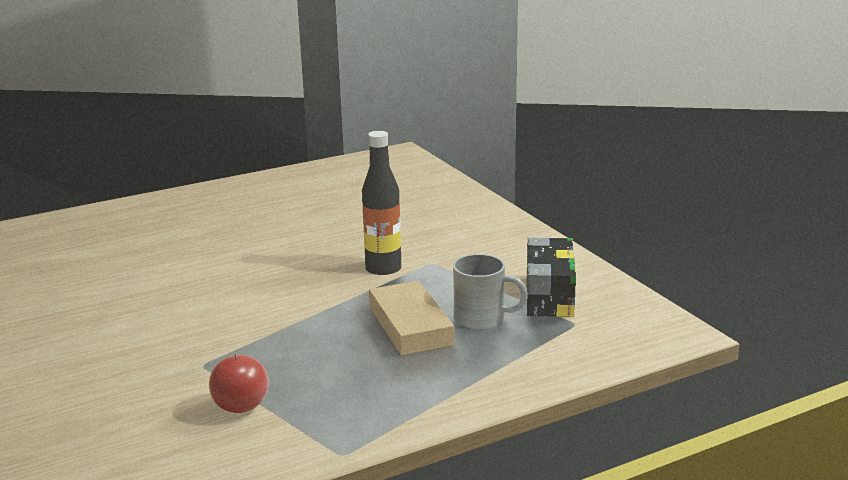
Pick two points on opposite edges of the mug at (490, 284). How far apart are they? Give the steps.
Physical size ≈ 11.0 cm
Edge pixels: (490, 255), (490, 327)
Size in pixels = 327 - 255 = 72 px
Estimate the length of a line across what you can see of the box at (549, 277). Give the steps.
Physical size ≈ 7.0 cm
Edge pixels: (527, 277), (575, 277)
Size in pixels = 575 - 527 = 48 px
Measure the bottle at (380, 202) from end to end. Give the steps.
Physical size ≈ 23.6 cm
Edge pixels: (378, 131), (383, 274)
Size in pixels = √((383 - 378)² + (274 - 131)²) = 143 px
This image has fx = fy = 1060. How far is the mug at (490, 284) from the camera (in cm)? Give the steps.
Distance = focal length · physical size / size in pixels = 1060 · 11.0 / 72 = 161.9 cm
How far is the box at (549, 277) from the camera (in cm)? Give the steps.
Distance = focal length · physical size / size in pixels = 1060 · 7.0 / 48 = 154.6 cm
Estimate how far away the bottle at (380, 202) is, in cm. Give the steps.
Distance = focal length · physical size / size in pixels = 1060 · 23.6 / 143 = 174.9 cm
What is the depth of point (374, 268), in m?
1.728
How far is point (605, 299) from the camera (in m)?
1.637
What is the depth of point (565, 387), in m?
1.413
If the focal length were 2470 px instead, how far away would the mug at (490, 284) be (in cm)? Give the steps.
Distance = focal length · physical size / size in pixels = 2470 · 11.0 / 72 = 377.4 cm
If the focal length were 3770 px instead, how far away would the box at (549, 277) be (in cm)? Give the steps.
Distance = focal length · physical size / size in pixels = 3770 · 7.0 / 48 = 549.8 cm
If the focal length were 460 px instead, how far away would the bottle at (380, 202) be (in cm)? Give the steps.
Distance = focal length · physical size / size in pixels = 460 · 23.6 / 143 = 75.9 cm
